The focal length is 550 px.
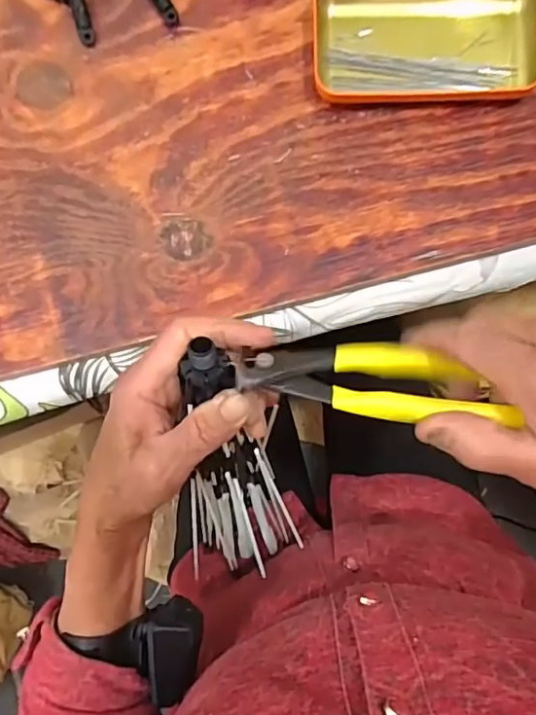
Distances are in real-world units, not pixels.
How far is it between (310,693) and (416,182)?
0.313 m

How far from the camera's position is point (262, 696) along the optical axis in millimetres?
230

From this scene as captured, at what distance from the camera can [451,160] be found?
1.233 ft

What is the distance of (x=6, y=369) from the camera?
37.7cm

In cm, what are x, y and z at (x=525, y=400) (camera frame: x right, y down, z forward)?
(11.4, 1.9, 23.6)

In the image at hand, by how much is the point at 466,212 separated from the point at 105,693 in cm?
38.4

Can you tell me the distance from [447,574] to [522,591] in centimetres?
8.9

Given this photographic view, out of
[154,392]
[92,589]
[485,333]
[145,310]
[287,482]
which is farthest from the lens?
[287,482]

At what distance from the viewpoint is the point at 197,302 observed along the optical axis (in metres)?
0.373

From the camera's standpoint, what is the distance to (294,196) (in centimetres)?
38.0

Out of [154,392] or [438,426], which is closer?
[438,426]

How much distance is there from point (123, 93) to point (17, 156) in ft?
0.269

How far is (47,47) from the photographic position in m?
0.406

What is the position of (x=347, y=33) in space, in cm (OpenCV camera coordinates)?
(5.4, -21.1, 38.9)

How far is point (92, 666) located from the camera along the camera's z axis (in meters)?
0.316

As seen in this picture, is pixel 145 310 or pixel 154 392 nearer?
pixel 154 392

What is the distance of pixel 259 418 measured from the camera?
30.6 cm

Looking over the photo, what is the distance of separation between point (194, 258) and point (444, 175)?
174 mm

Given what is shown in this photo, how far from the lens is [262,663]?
0.260 meters

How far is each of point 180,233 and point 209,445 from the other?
0.164 metres

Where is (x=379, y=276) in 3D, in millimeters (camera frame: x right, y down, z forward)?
(75, -52, 369)

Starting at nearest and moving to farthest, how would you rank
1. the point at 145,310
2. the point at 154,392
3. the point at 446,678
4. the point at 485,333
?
the point at 446,678 → the point at 485,333 → the point at 154,392 → the point at 145,310

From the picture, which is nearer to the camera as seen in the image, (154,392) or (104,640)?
(154,392)
